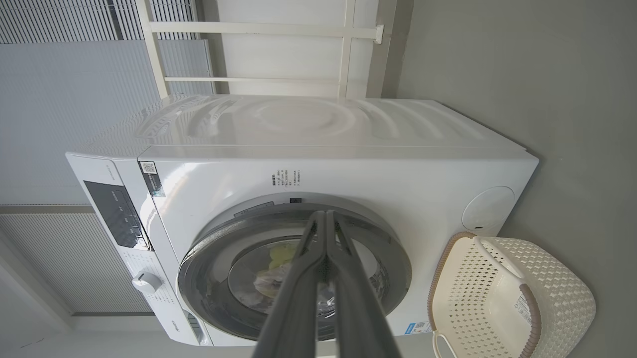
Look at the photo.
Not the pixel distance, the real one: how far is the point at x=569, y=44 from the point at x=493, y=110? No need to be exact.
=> About 17 cm
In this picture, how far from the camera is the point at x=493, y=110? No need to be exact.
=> About 52 cm
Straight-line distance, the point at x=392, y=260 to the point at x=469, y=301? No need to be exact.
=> About 28 cm
